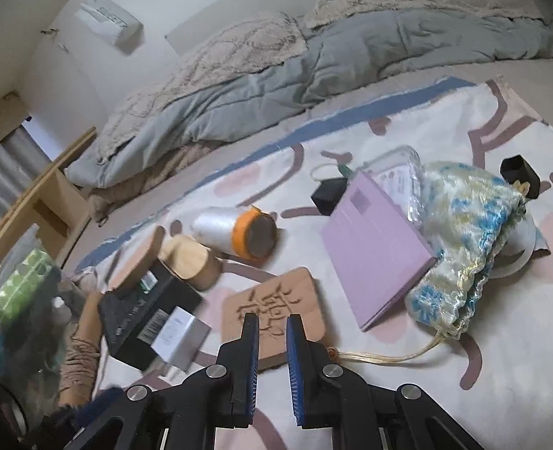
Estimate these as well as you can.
Is the wooden plaque at (277,309) less than 230 mm away from where the picture was taken? (yes/no) Yes.
Is the surface at (330,107) less than 200 mm away from where the picture was taken? (yes/no) No.
Is the surface at (396,227) less than 80 mm away from where the picture was taken? (yes/no) No.
Is the surface at (203,86) less than 1000 mm away from where the picture was taken? (yes/no) Yes.
Is the surface at (327,259) less than 400 mm away from where the picture was taken? (yes/no) Yes.
Is the surface at (150,257) less than 120 mm away from where the picture was taken? (yes/no) No.
What's the depth to the surface at (469,333)? 102 mm.
What's the spatial distance between the surface at (469,333) and the wooden plaque at (277,309)? 124 mm.
